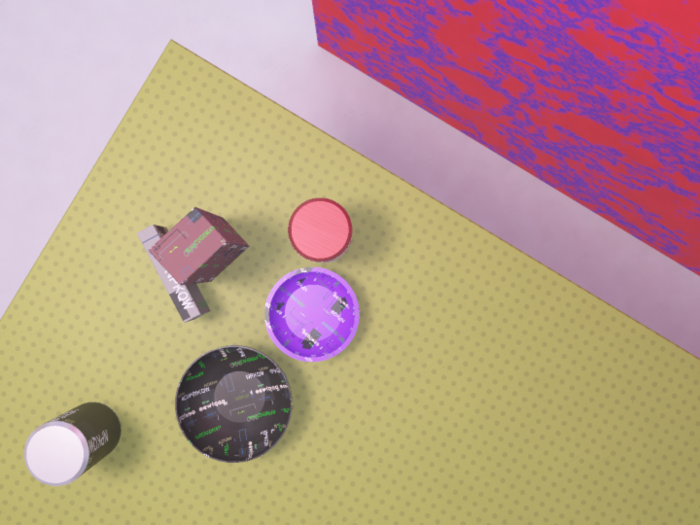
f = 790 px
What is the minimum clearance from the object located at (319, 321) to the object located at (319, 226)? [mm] 6
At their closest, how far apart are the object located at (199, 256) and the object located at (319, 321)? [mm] 54
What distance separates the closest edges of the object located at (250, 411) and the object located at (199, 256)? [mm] 73
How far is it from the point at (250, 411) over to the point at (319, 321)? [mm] 133
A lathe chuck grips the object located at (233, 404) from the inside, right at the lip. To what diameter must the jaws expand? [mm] 126
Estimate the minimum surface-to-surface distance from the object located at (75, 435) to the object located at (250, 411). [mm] 77
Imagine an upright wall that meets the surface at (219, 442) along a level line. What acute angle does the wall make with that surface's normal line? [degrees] 52
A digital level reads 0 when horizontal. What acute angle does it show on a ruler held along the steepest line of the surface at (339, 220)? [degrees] 1
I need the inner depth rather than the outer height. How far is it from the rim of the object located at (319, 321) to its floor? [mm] 29
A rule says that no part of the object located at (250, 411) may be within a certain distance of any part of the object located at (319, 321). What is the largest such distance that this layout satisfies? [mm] 14
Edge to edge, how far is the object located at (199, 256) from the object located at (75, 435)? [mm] 187
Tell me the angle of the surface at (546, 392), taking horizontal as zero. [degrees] 0
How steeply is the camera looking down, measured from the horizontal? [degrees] 90
